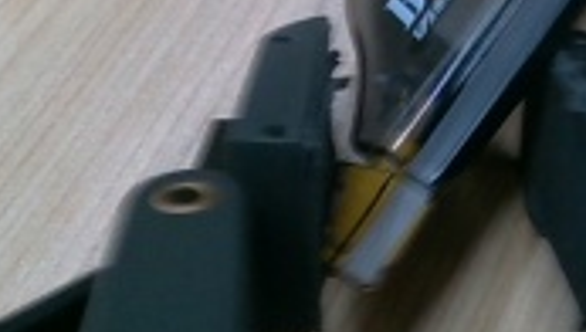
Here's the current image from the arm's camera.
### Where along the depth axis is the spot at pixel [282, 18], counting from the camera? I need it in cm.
The spot at pixel [282, 18] sits about 12.1 centimeters away.

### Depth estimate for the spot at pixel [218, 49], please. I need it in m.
Somewhere near 0.119 meters.

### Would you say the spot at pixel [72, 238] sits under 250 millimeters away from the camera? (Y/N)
Y

